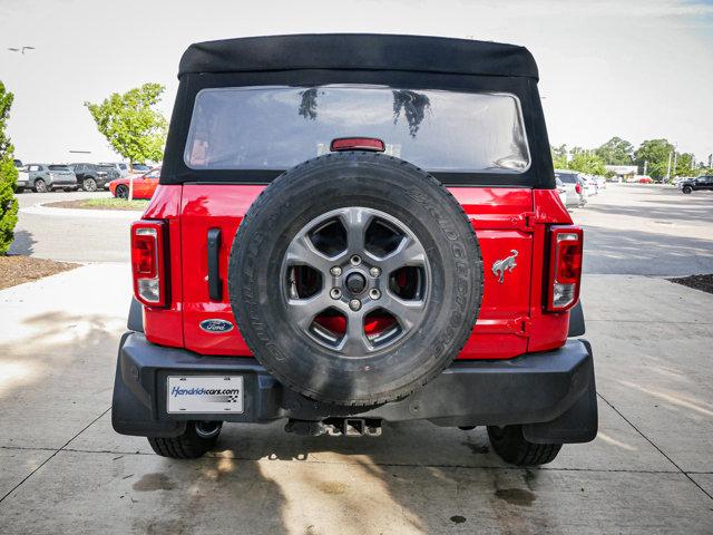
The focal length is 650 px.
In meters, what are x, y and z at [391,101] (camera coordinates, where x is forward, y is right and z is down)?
(2.84, 0.15, -0.73)

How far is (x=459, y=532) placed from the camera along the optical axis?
9.38ft

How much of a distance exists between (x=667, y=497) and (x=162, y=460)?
264 centimetres

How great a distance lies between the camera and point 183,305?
2.77 metres

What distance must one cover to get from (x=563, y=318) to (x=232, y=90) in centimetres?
178

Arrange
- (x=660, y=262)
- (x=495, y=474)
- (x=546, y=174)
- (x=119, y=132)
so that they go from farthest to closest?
1. (x=119, y=132)
2. (x=660, y=262)
3. (x=495, y=474)
4. (x=546, y=174)

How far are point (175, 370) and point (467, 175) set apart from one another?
1476 millimetres

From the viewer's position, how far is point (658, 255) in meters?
12.9

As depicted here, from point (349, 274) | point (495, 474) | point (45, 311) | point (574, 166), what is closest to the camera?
point (349, 274)

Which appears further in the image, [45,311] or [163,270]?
[45,311]

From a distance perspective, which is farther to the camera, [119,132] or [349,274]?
[119,132]

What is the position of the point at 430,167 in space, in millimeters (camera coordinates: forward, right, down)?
(2777, 319, -429)

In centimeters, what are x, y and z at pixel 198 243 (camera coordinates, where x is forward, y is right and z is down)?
(272, -66, -10)

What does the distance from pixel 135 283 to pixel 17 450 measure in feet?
5.17

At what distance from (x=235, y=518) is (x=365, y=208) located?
1587 mm

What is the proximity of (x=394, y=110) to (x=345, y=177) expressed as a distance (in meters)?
0.64

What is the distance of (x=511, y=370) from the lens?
2.69 meters

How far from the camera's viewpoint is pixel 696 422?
4.20 metres

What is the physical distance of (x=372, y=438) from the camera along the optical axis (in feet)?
12.8

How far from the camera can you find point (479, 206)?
270 cm

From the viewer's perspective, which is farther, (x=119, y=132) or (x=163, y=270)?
(x=119, y=132)

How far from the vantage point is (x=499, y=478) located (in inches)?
134

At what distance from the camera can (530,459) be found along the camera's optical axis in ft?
11.3
